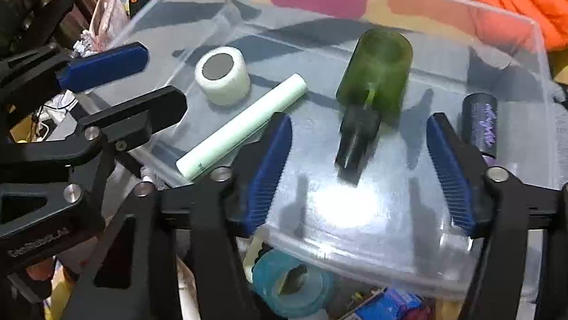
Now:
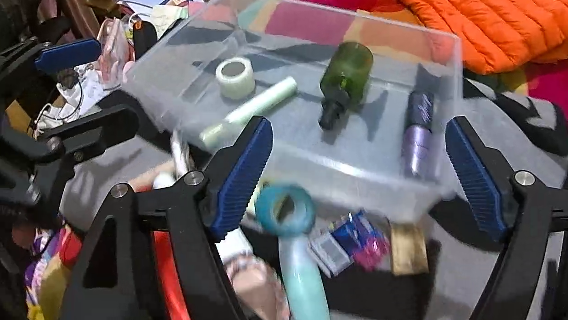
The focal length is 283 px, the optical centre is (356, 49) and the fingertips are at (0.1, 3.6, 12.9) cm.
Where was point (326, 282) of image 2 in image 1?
out of view
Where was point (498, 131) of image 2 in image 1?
out of view
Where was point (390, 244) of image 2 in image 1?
out of view
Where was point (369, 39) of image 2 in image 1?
[400, 9]
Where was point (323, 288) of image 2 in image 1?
out of view
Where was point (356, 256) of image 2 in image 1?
out of view
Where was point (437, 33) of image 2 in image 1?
[492, 10]
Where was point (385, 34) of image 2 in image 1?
[421, 4]
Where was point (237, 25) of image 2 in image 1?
out of view
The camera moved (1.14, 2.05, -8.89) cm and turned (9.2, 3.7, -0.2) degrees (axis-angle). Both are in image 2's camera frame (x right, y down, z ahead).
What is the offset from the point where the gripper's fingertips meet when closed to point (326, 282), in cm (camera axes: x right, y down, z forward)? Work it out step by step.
Same point in image 1: out of view, so can't triangulate
Estimated depth ≈ 14.3 cm
Right of the camera ≈ -2.0 cm
Down from the camera ≈ 15.9 cm
Offset = (right, down, depth) − fingertips = (-2.0, 15.9, 14.3) − (0.1, 3.6, 12.9) = (-2.1, 12.3, 1.4) cm
Between the fingers? no
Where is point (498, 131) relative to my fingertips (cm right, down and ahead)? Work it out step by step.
Same point in image 1: out of view, so can't triangulate
Estimated depth ≈ 24.2 cm
Right of the camera ≈ 13.9 cm
Down from the camera ≈ 7.9 cm
Offset = (right, down, depth) − fingertips = (13.9, 7.9, 24.2) − (0.1, 3.6, 12.9) = (13.8, 4.3, 11.3) cm
Between the fingers? no
